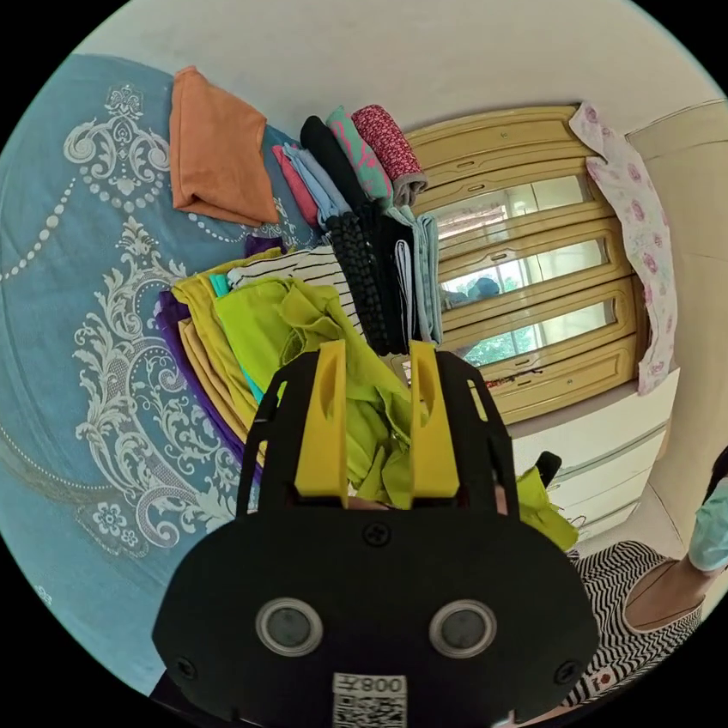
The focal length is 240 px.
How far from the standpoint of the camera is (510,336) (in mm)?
1099

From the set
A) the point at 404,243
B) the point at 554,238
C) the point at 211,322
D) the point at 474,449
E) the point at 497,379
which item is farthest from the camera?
the point at 497,379

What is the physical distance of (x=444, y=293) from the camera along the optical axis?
1110mm

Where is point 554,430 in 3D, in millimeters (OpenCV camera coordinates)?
(1114, 408, 1119)

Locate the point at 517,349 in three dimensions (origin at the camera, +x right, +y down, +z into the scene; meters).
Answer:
(0.806, -0.068, 1.110)

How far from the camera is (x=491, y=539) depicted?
0.044 meters

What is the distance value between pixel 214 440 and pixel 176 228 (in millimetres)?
311

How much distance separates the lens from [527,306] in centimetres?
99.9

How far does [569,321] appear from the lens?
95.4 cm

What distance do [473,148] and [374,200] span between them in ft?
2.312

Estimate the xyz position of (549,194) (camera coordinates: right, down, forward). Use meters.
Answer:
(0.865, -0.786, 0.734)

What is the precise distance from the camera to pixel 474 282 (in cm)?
105.4

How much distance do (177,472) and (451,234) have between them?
1226 mm

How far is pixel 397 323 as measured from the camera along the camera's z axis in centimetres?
60.6

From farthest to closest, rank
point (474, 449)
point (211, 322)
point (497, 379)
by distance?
point (497, 379) → point (211, 322) → point (474, 449)

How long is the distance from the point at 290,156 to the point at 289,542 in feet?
2.884

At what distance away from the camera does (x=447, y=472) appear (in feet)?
0.214

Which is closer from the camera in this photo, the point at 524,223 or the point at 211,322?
the point at 211,322

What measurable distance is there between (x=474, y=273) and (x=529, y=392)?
2.397 ft

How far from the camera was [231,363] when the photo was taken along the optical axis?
269 mm

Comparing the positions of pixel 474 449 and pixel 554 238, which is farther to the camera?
pixel 554 238

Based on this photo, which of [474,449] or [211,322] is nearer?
[474,449]

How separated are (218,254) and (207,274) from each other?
0.113 meters
